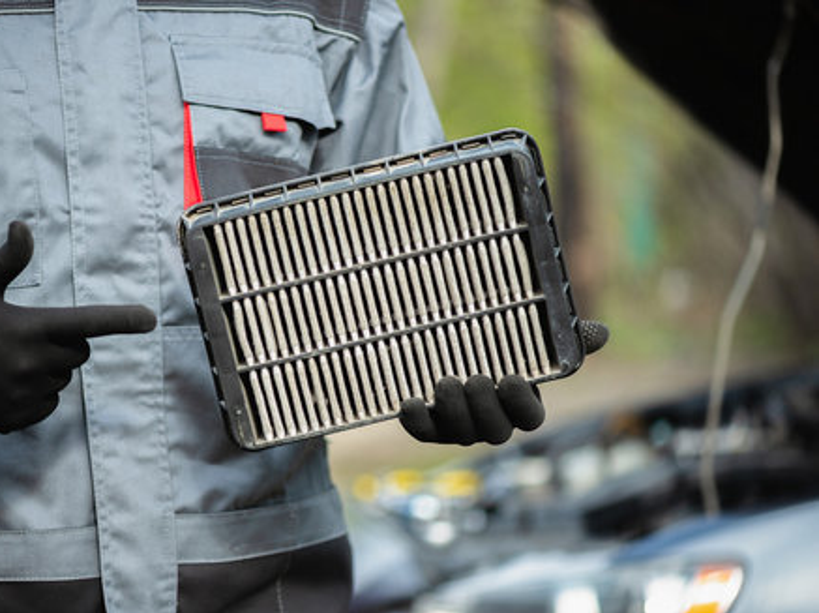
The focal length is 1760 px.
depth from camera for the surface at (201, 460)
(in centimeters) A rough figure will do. 137 cm
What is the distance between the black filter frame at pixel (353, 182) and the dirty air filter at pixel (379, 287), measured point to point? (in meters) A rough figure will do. 0.08 m
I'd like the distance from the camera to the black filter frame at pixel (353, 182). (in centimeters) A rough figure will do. 131 cm
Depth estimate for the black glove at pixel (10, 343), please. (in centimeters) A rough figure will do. 128 cm
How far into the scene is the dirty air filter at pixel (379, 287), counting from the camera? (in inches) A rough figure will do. 52 in
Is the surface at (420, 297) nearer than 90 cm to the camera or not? No
